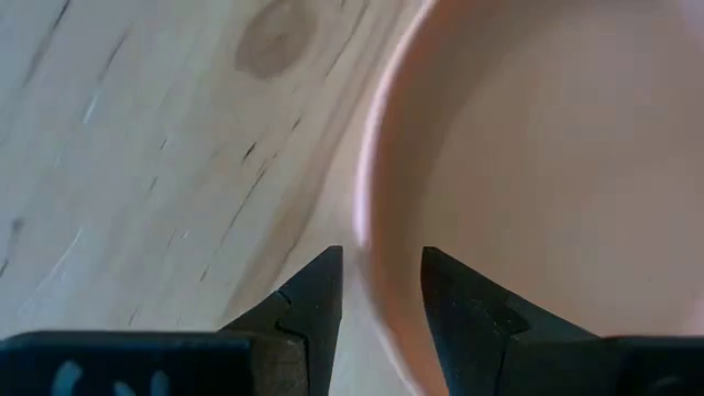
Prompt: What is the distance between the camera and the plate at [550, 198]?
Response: 13.4 cm

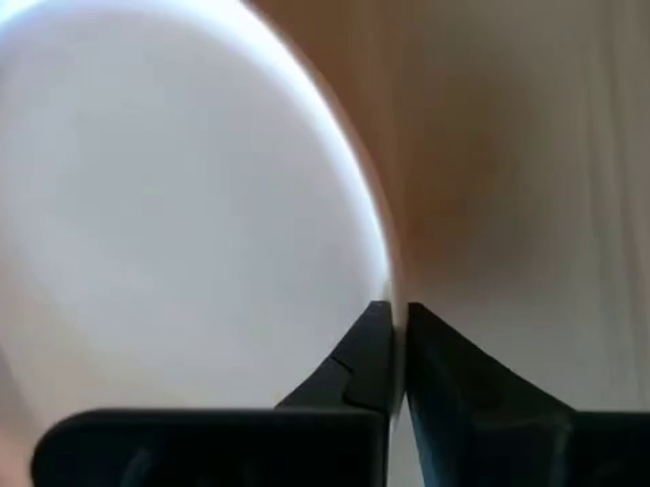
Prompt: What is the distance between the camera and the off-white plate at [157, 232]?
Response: 14.4 cm

